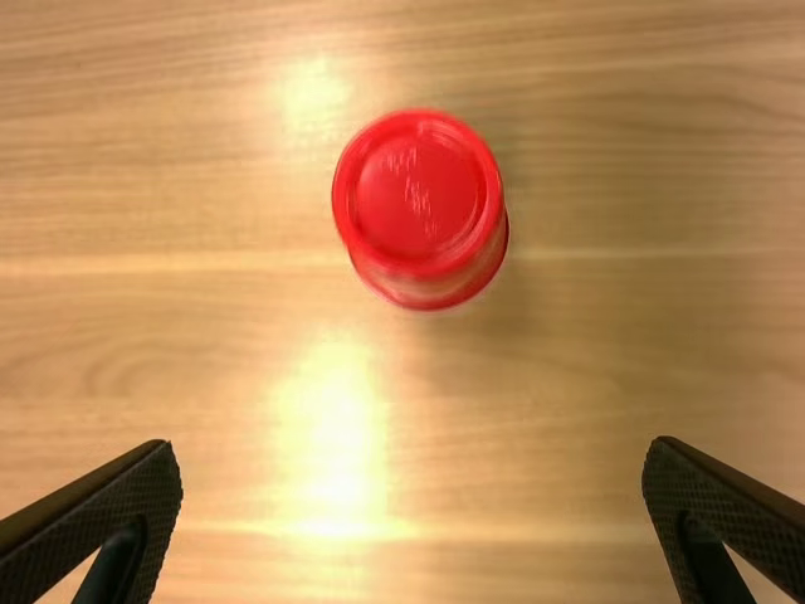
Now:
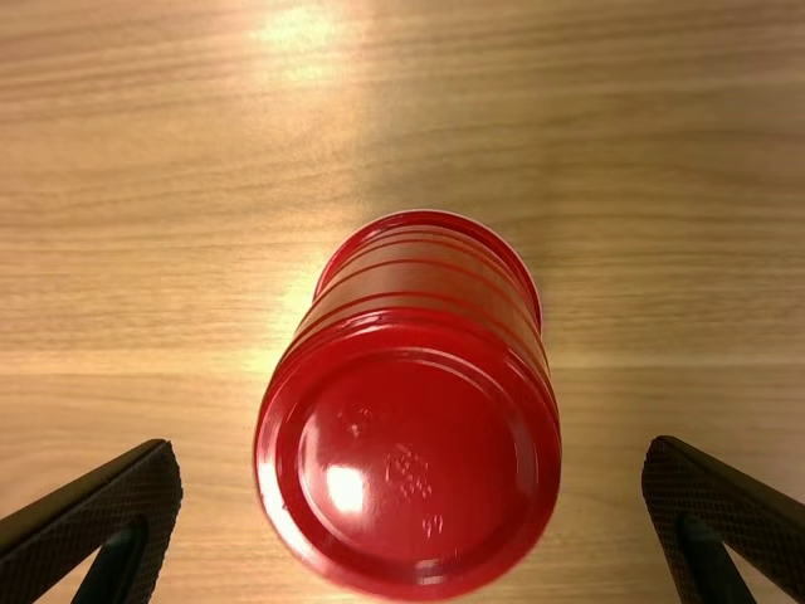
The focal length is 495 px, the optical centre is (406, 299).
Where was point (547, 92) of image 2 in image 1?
[508, 71]
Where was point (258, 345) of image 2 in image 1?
[306, 246]
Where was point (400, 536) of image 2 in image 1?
[414, 235]
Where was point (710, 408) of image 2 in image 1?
[635, 289]
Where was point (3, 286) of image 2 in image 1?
[124, 205]
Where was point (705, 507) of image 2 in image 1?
on the gripper
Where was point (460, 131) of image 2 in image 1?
[451, 96]
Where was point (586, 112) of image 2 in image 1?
[534, 83]
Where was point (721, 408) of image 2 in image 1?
[644, 289]
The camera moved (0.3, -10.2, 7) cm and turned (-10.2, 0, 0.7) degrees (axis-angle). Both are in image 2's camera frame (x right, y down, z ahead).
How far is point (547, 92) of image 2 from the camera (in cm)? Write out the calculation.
In image 1: (508, 71)
Lens distortion: small
With the camera's turn undone = (508, 71) rotated by (10.2, 0, -0.7) degrees = (515, -48)
Disparity in y = -48 − 92 = -140 px
Pixels from centre = -48 − 299 = -347 px
Depth = (focal length × move down − pixels from centre × move ahead) / disparity = (495 × (-10.2) − (-347) × 7) / (-140) = (-5049 − (-2429)) / (-140) = -2620 / (-140) = 18.7 cm
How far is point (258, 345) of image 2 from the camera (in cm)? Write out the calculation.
In image 1: (306, 246)
Lens distortion: small
With the camera's turn undone = (306, 246) rotated by (10.2, 0, -0.7) degrees = (301, 155)
Disparity in y = 155 − 345 = -190 px
Pixels from centre = 155 − 299 = -144 px
Depth = (focal length × move down − pixels from centre × move ahead) / disparity = (495 × (-10.2) − (-144) × 7) / (-190) = (-5049 − (-1008)) / (-190) = -4041 / (-190) = 21.3 cm
